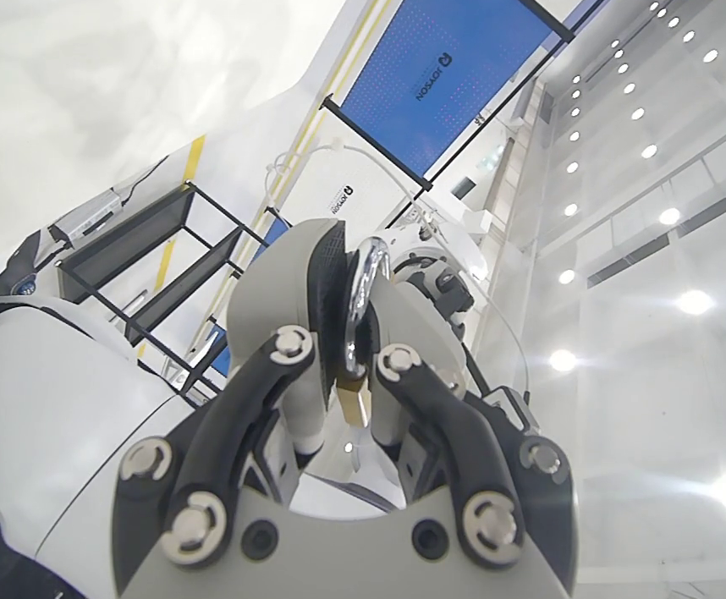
range to the surface at 593,43 - 11.0 metres
range to the surface at 651,328 - 8.3 metres
range to the surface at 525,64 - 2.6 metres
range to the surface at 13,143 - 0.2 metres
range to the surface at 257,226 - 4.7 metres
range to the surface at 525,199 - 11.6 metres
camera-to-surface at 599,150 distance - 10.7 metres
Distance (the surface at 593,43, the surface at 525,199) - 5.0 metres
